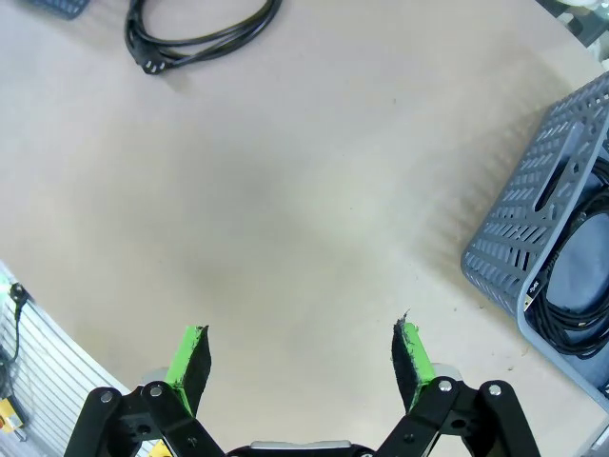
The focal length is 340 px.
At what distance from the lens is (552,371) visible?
0.279m

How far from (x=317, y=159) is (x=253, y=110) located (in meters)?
0.070

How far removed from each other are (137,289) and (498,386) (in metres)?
0.313

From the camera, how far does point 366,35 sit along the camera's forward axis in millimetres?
263

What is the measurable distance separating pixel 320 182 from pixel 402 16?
0.566 feet

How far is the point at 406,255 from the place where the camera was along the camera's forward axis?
0.920 ft

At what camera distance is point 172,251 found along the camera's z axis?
11.79 inches

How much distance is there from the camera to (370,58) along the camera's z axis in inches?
10.45

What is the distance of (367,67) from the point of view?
10.49 inches

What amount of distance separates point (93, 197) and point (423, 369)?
0.332 meters

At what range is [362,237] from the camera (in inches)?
11.12

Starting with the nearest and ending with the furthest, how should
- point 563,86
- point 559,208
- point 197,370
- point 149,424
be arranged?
point 149,424 < point 197,370 < point 559,208 < point 563,86

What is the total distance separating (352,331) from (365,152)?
0.153 m

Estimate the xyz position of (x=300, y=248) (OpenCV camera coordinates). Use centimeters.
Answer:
(-0.3, 1.0, 28.8)

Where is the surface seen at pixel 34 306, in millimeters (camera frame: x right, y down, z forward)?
(-503, 131, 493)

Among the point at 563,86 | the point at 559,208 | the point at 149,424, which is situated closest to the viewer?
the point at 149,424

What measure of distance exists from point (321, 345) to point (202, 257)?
131 mm

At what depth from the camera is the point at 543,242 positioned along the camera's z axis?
154mm

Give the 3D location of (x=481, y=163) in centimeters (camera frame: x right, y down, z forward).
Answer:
(15.2, -6.3, 26.6)

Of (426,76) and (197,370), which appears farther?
(426,76)

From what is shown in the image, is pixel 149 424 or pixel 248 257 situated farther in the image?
pixel 248 257

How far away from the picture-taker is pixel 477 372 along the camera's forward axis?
28.5 centimetres

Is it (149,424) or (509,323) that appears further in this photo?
(509,323)
